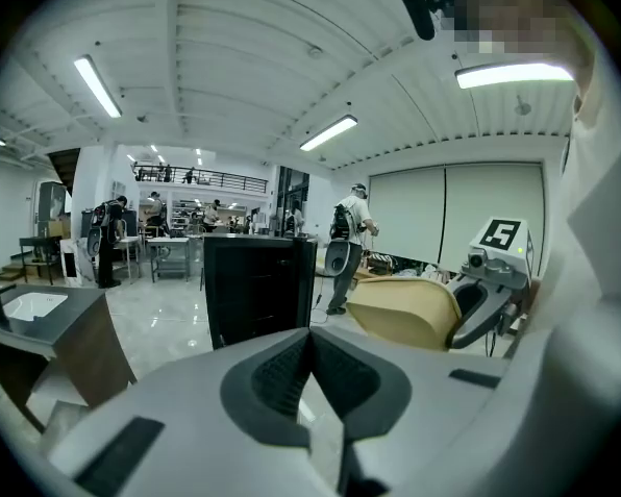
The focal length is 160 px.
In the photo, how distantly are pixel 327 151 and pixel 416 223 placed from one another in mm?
2377

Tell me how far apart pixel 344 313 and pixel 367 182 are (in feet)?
9.43

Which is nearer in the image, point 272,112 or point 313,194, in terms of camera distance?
point 272,112

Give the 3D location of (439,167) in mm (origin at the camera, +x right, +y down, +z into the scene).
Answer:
(2396, -1517, 2267)

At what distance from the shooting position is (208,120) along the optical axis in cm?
191.6

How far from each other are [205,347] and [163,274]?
2.35 meters

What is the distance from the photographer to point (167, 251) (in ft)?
7.59

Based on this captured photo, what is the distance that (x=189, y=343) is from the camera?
111.0cm

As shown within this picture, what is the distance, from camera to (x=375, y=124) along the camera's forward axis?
201.9 cm

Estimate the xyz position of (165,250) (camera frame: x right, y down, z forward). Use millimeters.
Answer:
(-2676, 37, 2293)

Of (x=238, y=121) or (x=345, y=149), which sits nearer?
(x=238, y=121)

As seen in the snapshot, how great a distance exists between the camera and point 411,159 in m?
2.55

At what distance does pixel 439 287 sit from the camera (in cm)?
13.8

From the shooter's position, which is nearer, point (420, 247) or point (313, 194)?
point (420, 247)

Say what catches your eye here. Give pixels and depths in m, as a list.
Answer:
- fridge [257, 290]: 0.669 m
- container [404, 311]: 0.142 m

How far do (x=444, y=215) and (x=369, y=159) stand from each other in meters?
2.01

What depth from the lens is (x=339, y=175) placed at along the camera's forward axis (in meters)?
3.92

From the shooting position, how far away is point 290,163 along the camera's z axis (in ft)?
11.44
